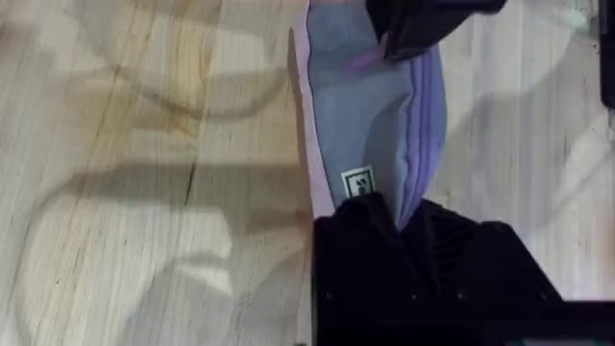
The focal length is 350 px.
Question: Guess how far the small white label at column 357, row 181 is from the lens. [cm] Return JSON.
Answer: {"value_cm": 19.6}

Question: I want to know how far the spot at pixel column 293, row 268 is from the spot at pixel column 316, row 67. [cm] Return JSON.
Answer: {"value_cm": 14.4}

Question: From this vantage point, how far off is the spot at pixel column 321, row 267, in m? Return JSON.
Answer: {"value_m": 0.135}

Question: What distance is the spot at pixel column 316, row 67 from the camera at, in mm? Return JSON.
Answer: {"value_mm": 214}

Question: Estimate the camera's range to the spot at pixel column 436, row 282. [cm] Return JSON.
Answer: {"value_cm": 12.8}

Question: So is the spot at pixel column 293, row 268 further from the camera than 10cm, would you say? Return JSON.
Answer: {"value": true}

